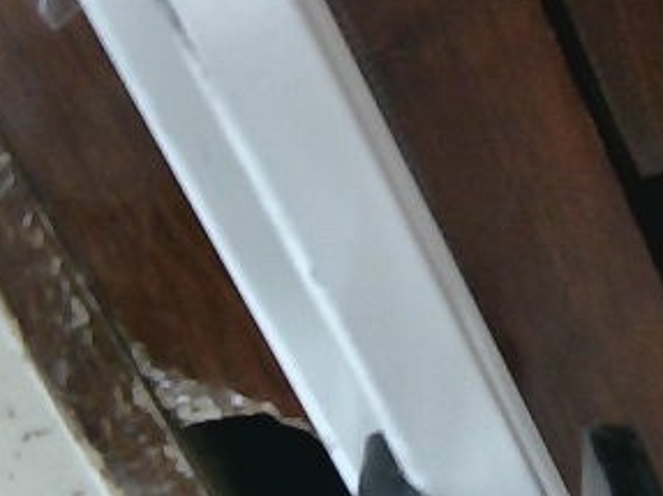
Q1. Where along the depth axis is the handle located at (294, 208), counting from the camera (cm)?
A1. 13.2

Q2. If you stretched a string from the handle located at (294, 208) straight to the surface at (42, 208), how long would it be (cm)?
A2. 4.1

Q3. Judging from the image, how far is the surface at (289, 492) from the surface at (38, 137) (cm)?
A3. 6.4

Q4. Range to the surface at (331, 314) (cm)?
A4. 13.5

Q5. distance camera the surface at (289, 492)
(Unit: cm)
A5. 16.6

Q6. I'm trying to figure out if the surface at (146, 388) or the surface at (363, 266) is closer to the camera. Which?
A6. surface at (363, 266)

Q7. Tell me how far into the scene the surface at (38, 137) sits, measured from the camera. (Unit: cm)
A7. 15.2

